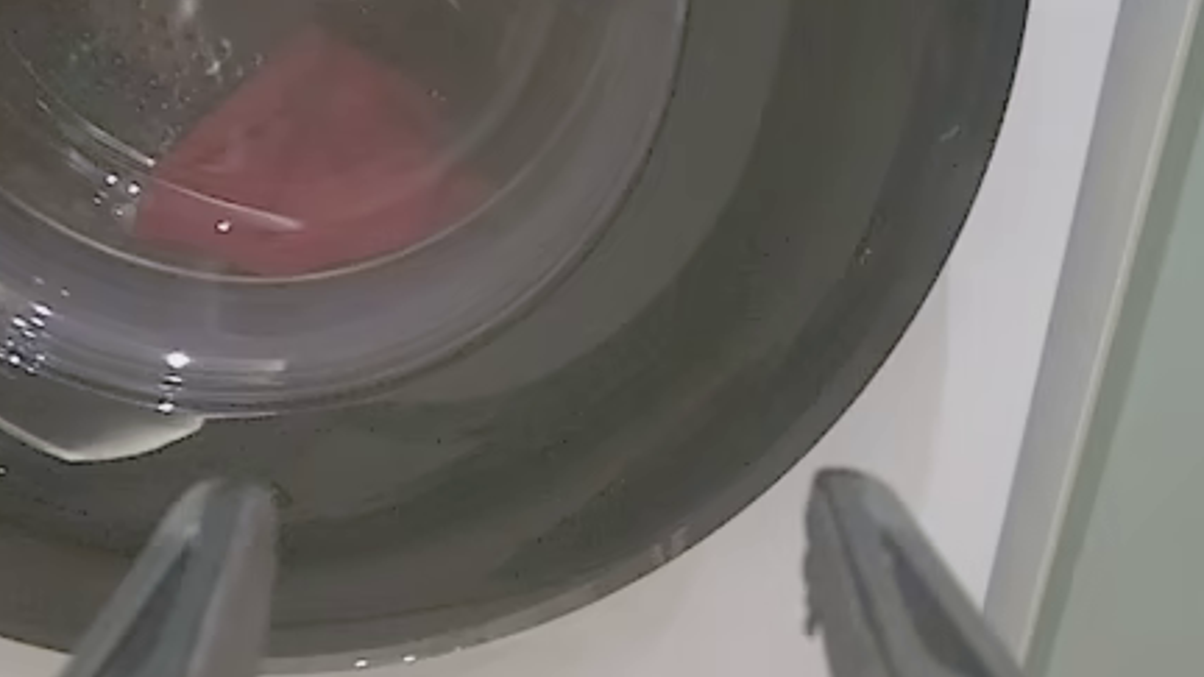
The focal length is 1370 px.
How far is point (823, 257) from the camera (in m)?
0.453
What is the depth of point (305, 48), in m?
0.461
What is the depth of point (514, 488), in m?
0.497
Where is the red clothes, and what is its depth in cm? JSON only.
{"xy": [302, 168], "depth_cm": 48.4}
